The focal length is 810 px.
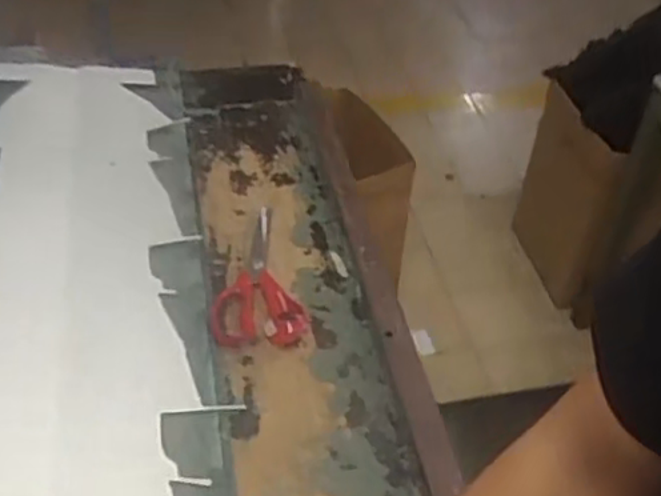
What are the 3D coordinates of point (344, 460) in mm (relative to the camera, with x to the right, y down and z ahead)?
(12, 174, 674)

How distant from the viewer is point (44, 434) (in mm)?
672

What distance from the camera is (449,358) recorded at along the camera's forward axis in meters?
2.120

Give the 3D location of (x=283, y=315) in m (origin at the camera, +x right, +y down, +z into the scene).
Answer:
(-0.045, 0.064, 0.777)

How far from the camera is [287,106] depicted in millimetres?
1045

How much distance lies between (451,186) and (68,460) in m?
2.313

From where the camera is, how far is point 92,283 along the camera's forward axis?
2.608ft

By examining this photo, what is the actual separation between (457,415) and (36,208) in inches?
51.02

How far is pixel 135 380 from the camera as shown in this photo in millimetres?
718

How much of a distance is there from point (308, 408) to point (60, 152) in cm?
44.7

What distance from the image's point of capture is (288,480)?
65.6 cm

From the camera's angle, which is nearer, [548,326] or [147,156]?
[147,156]

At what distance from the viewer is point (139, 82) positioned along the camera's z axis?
1082 mm

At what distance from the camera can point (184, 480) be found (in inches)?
25.34

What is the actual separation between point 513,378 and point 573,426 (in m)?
1.737

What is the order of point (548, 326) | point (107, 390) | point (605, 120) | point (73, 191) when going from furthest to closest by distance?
point (548, 326), point (605, 120), point (73, 191), point (107, 390)

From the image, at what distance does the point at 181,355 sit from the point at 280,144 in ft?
1.203

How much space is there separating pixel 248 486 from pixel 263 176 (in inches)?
16.20

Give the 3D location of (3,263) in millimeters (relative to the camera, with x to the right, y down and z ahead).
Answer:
(-318, 15, 795)

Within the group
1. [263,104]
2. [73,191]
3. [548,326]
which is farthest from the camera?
[548,326]

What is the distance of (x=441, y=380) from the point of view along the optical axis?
2.103m

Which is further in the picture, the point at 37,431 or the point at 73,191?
the point at 73,191

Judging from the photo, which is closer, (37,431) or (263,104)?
(37,431)
